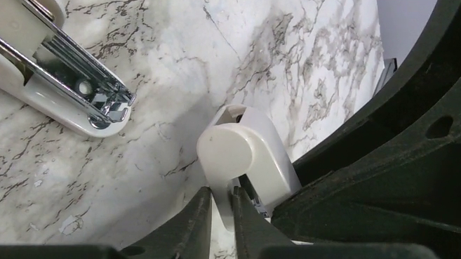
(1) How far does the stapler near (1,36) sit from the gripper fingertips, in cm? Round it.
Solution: 10 cm
